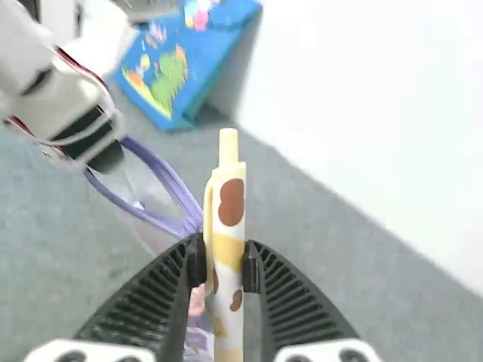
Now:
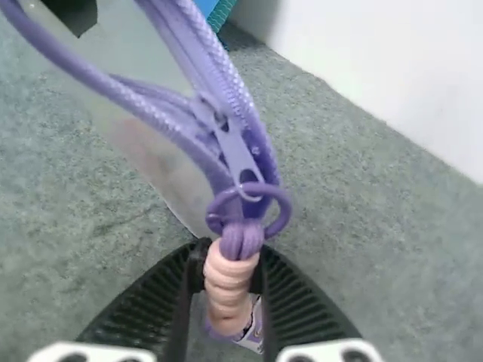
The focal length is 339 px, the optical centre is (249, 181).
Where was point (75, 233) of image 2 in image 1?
[94, 276]
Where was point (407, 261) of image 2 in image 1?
[326, 286]
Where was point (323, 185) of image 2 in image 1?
[270, 233]
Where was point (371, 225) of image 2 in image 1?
[303, 262]
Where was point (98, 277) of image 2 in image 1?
hidden
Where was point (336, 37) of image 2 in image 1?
[282, 118]
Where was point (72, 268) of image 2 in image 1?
[94, 300]
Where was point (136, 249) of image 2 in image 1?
hidden
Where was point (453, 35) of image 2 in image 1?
[358, 124]
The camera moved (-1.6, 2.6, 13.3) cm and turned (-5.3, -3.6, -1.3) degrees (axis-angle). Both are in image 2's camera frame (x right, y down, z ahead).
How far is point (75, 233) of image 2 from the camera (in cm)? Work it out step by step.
Same point in image 1: (94, 276)
Lens distortion: small
With the camera's turn undone = (94, 276) rotated by (5.3, 3.6, 1.3) degrees = (120, 238)
Shift in x = 120 - 75 = 45 px
Pixels from centre = 120 - 249 = -129 px
Depth = (focal length · move right - pixels from centre · move ahead) / shift = (339 · (-1.6) - (-129) · 13.3) / 45 = (-542.4 - (-1715.7)) / 45 = 1173.3 / 45 = 26.1 cm
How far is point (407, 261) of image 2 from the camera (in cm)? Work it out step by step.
Same point in image 1: (326, 286)
Lens distortion: small
With the camera's turn undone = (326, 286) rotated by (5.3, 3.6, 1.3) degrees = (345, 256)
Shift in x = 345 - 407 = -62 px
Pixels from centre = 345 - 249 = 96 px
Depth = (focal length · move right - pixels from centre · move ahead) / shift = (339 · (-1.6) - 96 · 13.3) / (-62) = (-542.4 - 1276.8) / (-62) = -1819.2 / (-62) = 29.3 cm
